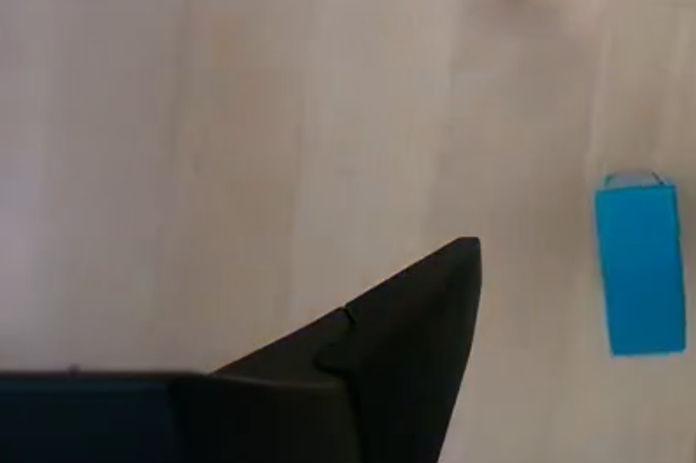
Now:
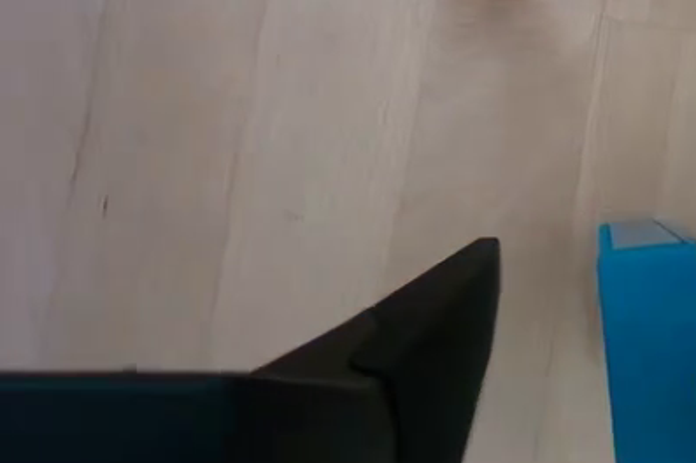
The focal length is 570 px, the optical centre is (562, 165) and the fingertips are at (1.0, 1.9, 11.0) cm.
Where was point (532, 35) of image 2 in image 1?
[546, 15]
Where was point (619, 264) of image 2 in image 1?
[608, 202]
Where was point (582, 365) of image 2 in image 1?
[588, 280]
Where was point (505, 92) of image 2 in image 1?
[524, 64]
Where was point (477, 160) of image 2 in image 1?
[501, 124]
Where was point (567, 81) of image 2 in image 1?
[578, 54]
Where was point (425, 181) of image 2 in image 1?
[457, 144]
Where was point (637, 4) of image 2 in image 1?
out of view
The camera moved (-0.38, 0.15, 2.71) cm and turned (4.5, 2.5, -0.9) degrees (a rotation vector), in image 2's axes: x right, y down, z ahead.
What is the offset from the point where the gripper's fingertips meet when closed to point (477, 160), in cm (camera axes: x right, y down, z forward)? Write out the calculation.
Match in image 1: (501, 124)
Lens distortion: small
Corrected for the turn = (501, 124) rotated by (-4.5, -2.5, 0.9) degrees = (476, 168)
Parallax in y = 168 - 160 = 8 px, too small to triangulate
Estimated depth ≈ 15.1 cm
Right of the camera = (x - centre x) * depth / focal length = (477 - 562) * 15.1 / 570 = -2.3 cm
Down from the camera = (y - centre y) * depth / focal length = (160 - 165) * 15.1 / 570 = -0.1 cm
From the fingertips = (right, down, depth) - fingertips = (-2.3, -0.1, 15.1) - (1.0, 1.9, 11.0) = (-3.3, -2.0, 4.1) cm
Between the fingers? no
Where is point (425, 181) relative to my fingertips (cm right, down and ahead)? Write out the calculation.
Match in image 1: (457, 144)
Lens distortion: small
Corrected for the turn = (457, 144) rotated by (-4.5, -2.5, 0.9) degrees = (431, 187)
Parallax in x = 431 - 425 = 6 px, too small to triangulate
Estimated depth ≈ 15.2 cm
Right of the camera = (x - centre x) * depth / focal length = (425 - 562) * 15.2 / 570 = -3.7 cm
Down from the camera = (y - centre y) * depth / focal length = (181 - 165) * 15.2 / 570 = 0.4 cm
From the fingertips = (right, down, depth) - fingertips = (-3.7, 0.4, 15.2) - (1.0, 1.9, 11.0) = (-4.7, -1.5, 4.2) cm
Between the fingers? no
